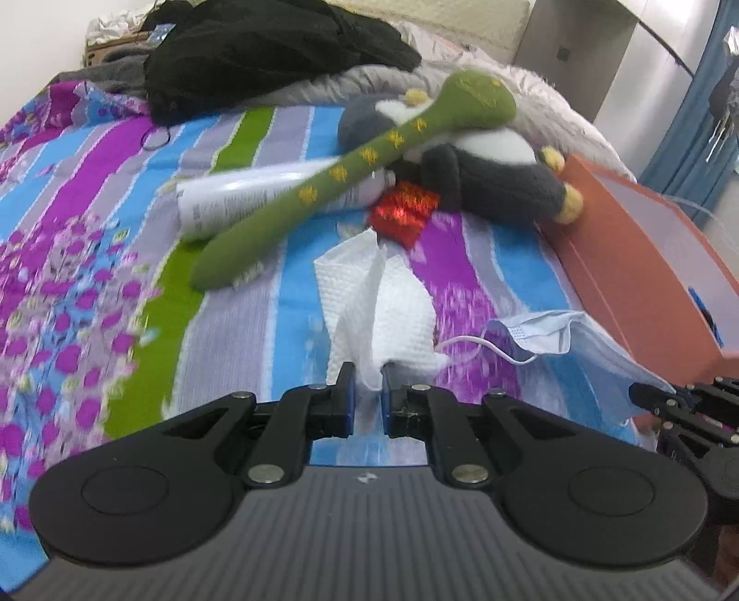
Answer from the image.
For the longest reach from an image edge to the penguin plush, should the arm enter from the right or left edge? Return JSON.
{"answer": "left"}

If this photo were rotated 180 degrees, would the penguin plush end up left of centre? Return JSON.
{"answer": "yes"}

